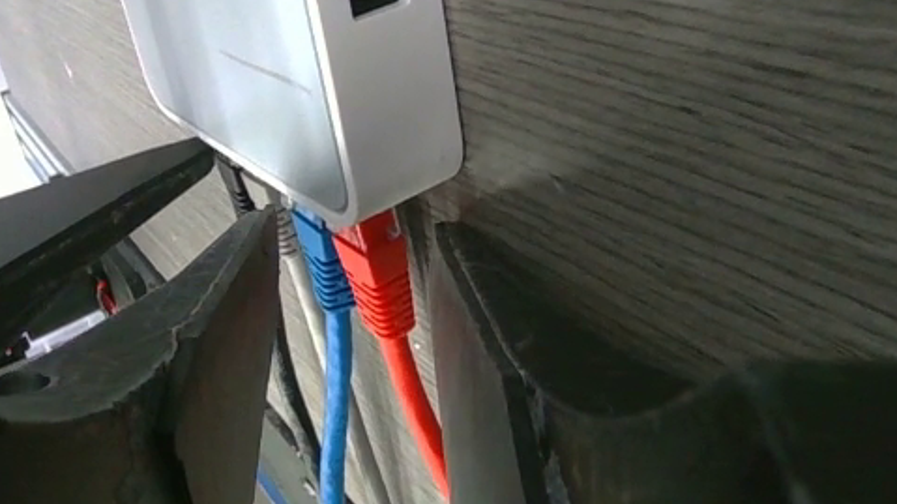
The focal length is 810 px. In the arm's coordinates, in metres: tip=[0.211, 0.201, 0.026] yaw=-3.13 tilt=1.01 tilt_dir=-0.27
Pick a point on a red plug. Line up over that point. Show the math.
Red plug: at (371, 248)
Going straight down, the gripper lands at: (362, 223)
Offset right in the image ≈ 0.002 m
Offset up in the image ≈ -0.006 m
Image right, in the arm's axes = (cos(yaw), sin(yaw)) = (cos(-3.13), sin(-3.13)) = (-1.000, -0.012)
Image up, in the arm's axes = (-sin(yaw), cos(yaw)) = (0.012, -1.000)
Move = offset right * image right + offset up * image up = 0.002 * (-1.000, -0.012) + (-0.006) * (0.012, -1.000) = (-0.002, 0.006) m
Goal = tip + move = (0.211, 0.201) + (-0.002, 0.006) = (0.209, 0.207) m
Distance to move = sqrt((-0.002)^2 + 0.006^2) = 0.006 m
Already lined up (within 0.02 m)? 0.006 < 0.02, so yes
